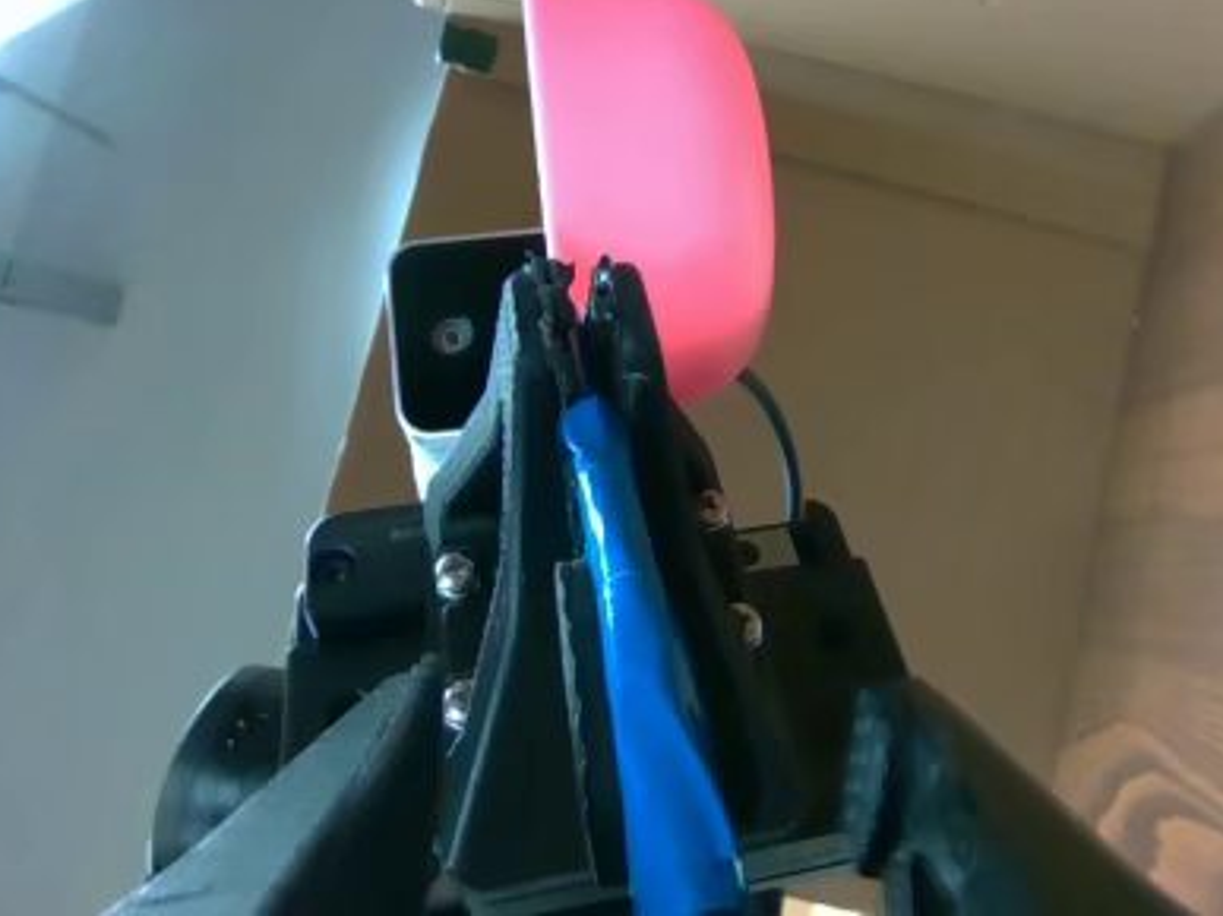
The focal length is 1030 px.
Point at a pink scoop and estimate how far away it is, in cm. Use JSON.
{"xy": [649, 115], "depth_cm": 14.7}
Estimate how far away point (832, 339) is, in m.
0.997
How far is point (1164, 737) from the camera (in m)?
0.754
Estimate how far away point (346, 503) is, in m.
1.046
